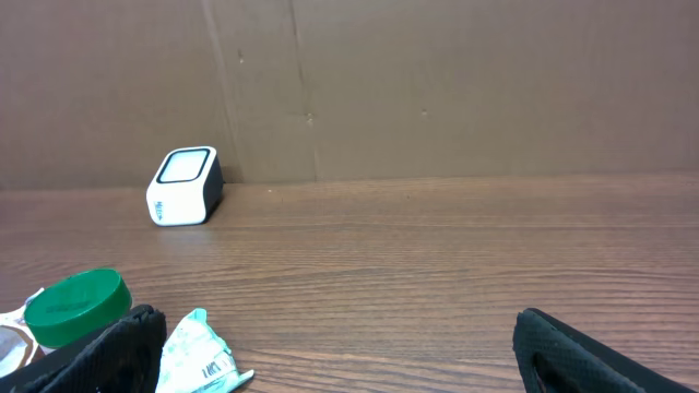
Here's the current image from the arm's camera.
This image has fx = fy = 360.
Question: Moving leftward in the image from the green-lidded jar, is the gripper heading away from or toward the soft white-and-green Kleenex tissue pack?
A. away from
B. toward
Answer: A

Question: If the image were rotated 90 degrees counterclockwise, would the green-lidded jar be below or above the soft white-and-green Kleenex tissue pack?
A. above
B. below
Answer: B

